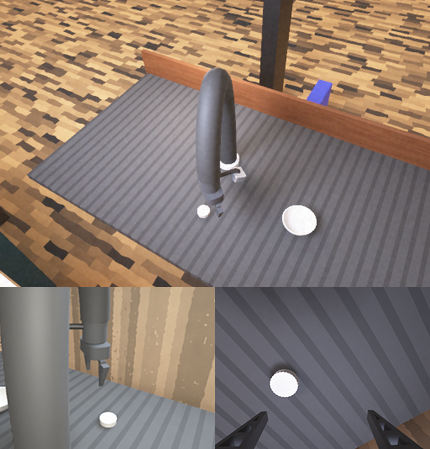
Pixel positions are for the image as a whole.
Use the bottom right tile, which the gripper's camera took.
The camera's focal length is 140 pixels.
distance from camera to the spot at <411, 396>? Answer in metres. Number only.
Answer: 0.252
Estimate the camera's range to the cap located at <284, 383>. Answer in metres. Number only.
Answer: 0.225
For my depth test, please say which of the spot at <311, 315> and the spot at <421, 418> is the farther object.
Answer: spot at <421, 418>
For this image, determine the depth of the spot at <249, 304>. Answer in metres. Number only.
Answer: 0.198
